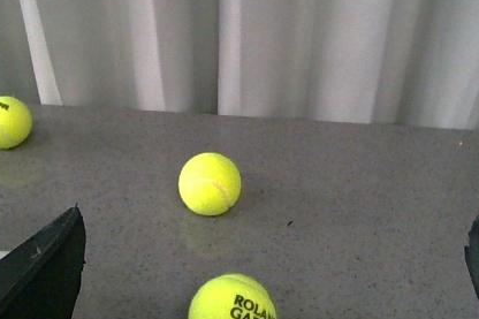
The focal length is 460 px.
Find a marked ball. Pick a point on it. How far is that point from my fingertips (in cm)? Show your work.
Where the fingertips would meet: at (266, 223), depth ≈ 10.0 cm
Marked ball: at (1, 121), depth ≈ 57.6 cm
Ahead = object depth - fingertip depth = 57.6 - 10.0 = 47.6 cm
Right of the fingertips ≈ -29.7 cm
Down from the fingertips ≈ -2.1 cm
Total distance = sqrt(ahead^2 + right^2 + down^2) = sqrt(47.6^2 + (-29.7)^2 + (-2.1)^2) = 56.1 cm
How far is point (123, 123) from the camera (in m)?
0.677
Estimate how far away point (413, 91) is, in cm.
71.0
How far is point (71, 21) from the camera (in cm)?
66.1
